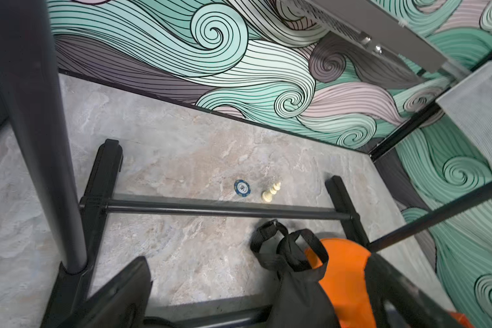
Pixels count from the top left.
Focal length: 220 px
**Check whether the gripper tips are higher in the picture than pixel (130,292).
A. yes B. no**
A

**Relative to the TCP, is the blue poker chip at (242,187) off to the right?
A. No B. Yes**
A

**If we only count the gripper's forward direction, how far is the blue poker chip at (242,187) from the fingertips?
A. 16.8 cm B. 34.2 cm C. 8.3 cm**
B

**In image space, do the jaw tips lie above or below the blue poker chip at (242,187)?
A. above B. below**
B

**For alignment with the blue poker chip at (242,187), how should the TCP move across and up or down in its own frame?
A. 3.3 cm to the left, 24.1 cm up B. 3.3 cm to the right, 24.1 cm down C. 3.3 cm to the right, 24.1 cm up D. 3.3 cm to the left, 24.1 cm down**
D

